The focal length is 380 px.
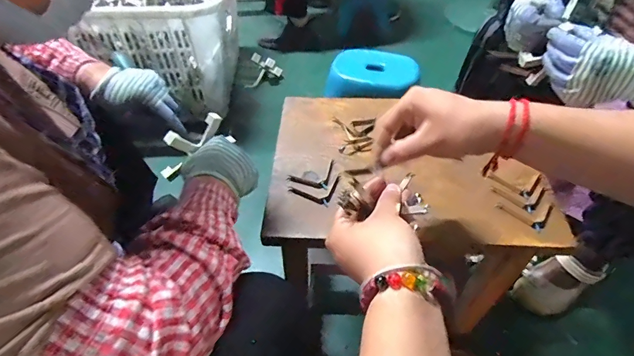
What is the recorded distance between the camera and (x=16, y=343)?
0.678 ft

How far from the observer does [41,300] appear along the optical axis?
0.216m

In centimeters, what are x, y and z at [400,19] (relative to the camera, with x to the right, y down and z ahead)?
(36.8, -70.2, 167.4)

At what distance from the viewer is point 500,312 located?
2.584 ft

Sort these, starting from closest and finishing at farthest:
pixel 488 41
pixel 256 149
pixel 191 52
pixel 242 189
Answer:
pixel 242 189
pixel 488 41
pixel 191 52
pixel 256 149

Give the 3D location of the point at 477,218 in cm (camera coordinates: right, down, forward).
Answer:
(21.2, 5.3, 50.1)

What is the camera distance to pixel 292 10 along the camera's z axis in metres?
1.472

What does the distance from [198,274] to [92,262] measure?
88 mm

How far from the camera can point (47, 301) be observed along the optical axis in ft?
0.714

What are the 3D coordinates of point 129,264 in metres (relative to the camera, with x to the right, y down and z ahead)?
(-0.140, 0.065, 0.283)

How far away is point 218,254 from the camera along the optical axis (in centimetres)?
33.9

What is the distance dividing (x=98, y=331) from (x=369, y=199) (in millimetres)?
244

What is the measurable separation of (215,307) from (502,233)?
0.362 meters

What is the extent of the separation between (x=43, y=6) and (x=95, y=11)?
0.705 m

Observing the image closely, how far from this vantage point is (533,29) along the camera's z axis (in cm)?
54.6

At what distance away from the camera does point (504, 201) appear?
50.5 cm

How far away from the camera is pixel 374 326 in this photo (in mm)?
266

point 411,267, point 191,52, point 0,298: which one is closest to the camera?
point 0,298

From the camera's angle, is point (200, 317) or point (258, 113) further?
point (258, 113)

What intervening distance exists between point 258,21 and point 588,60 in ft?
4.710

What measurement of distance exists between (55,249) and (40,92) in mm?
296

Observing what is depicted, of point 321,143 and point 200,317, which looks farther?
point 321,143

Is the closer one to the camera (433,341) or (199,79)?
(433,341)
